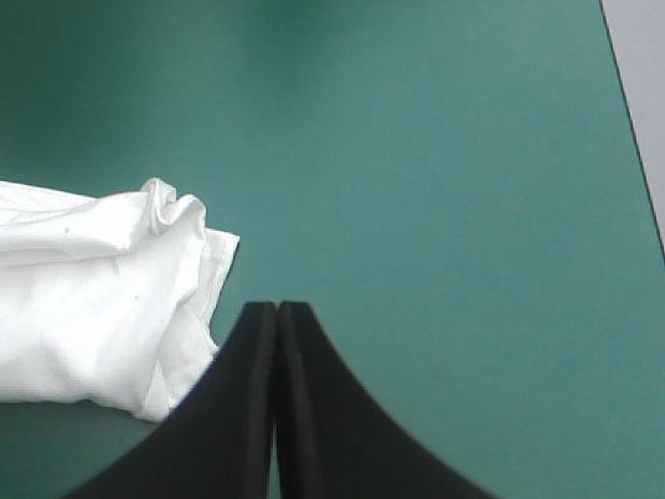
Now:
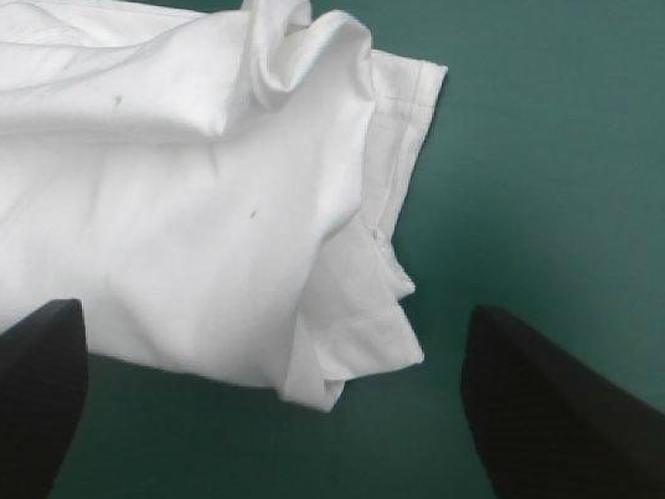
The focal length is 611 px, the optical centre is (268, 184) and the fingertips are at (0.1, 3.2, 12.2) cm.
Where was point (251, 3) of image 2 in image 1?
[148, 188]
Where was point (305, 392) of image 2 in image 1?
[156, 407]
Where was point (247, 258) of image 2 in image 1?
[128, 324]
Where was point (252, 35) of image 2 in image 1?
[152, 200]
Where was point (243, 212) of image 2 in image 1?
[131, 296]
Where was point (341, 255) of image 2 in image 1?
[181, 328]
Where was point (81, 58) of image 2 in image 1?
[25, 215]
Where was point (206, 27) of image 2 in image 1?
[119, 199]
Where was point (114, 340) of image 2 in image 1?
[35, 378]
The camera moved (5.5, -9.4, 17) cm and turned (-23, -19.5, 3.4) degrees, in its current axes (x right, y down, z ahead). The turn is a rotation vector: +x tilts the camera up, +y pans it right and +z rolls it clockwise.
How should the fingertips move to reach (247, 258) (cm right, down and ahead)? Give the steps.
In image 1: (128, 324)
Lens distortion: small
With the camera's turn undone = (128, 324) rotated by (23, 19.5, -3.4) degrees = (343, 74)
Parallax in y = 74 - 258 = -184 px
Pixels from centre = 74 - 184 = -110 px
Depth = (focal length * move down - pixels from centre * move ahead) / parallax = (611 * (-9.4) - (-110) * 17) / (-184) = (-5743.4 - (-1870)) / (-184) = -3873.4 / (-184) = 21.1 cm
Right of the camera = (x - centre x) * depth / focal length = (247 - 268) * 21.1 / 611 = -0.7 cm
Down from the camera = (y - centre y) * depth / focal length = (258 - 184) * 21.1 / 611 = 2.6 cm
From the fingertips = (right, down, depth) - fingertips = (-0.7, 2.6, 21.1) - (0.1, 3.2, 12.2) = (-0.8, -0.6, 8.9) cm
Would the fingertips close on that exact spot? no
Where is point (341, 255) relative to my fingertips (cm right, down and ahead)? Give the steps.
In image 1: (181, 328)
Lens distortion: small
With the camera's turn undone = (181, 328) rotated by (23, 19.5, -3.4) degrees = (395, 76)
Parallax in y = 76 - 255 = -179 px
Pixels from centre = 76 - 184 = -108 px
Depth = (focal length * move down - pixels from centre * move ahead) / parallax = (611 * (-9.4) - (-108) * 17) / (-179) = (-5743.4 - (-1836)) / (-179) = -3907.4 / (-179) = 21.8 cm
Right of the camera = (x - centre x) * depth / focal length = (341 - 268) * 21.8 / 611 = 2.6 cm
Down from the camera = (y - centre y) * depth / focal length = (255 - 184) * 21.8 / 611 = 2.5 cm
From the fingertips = (right, down, depth) - fingertips = (2.6, 2.5, 21.8) - (0.1, 3.2, 12.2) = (2.5, -0.7, 9.6) cm
Would the fingertips close on that exact spot? no
